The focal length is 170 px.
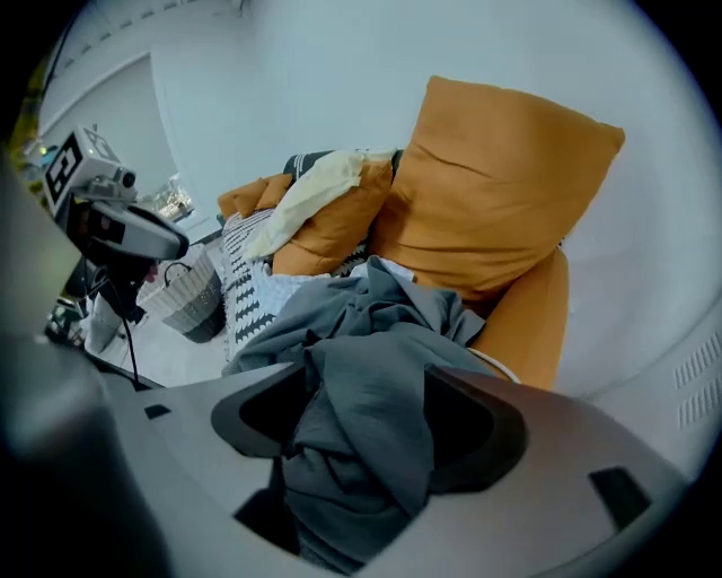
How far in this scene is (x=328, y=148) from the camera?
0.75m

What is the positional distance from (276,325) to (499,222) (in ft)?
1.29

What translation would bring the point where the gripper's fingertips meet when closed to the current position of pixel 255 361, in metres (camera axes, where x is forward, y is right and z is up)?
(0.127, -0.163, -0.074)

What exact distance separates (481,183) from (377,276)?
0.692 ft

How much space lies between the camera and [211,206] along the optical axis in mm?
1474

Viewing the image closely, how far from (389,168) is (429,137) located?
0.11 m

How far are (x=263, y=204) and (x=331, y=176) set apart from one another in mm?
952

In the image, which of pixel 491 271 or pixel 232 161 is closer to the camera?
pixel 491 271

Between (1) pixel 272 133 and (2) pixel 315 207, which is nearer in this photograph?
(2) pixel 315 207

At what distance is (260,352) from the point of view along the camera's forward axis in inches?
9.38

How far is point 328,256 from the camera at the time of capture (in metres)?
0.37

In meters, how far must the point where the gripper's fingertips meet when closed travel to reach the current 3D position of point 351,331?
0.10

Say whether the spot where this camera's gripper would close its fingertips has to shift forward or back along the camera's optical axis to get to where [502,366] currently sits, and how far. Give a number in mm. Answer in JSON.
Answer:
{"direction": "forward", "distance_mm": 22}

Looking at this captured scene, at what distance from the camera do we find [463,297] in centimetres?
27.6

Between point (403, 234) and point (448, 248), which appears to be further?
point (403, 234)

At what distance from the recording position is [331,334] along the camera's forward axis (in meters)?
0.27

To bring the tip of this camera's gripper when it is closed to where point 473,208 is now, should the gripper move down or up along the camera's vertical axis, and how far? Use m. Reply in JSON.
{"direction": "up", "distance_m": 0.167}

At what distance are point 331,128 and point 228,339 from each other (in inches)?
37.90

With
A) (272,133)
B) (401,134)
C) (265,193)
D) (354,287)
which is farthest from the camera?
(272,133)

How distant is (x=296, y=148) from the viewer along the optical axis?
1036 mm

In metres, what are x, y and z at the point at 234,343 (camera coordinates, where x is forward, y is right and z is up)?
(0.338, -0.303, -0.145)

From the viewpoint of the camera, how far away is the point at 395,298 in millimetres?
215

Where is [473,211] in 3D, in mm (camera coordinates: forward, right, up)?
(222, 171, 109)

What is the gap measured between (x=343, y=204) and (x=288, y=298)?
0.23 meters

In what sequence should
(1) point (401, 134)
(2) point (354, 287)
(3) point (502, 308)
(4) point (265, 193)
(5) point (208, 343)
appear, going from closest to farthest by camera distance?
(3) point (502, 308)
(2) point (354, 287)
(1) point (401, 134)
(5) point (208, 343)
(4) point (265, 193)

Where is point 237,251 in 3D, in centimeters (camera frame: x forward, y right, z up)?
(62.5, -52.6, 13.5)

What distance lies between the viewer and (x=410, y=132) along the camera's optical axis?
15.88 inches
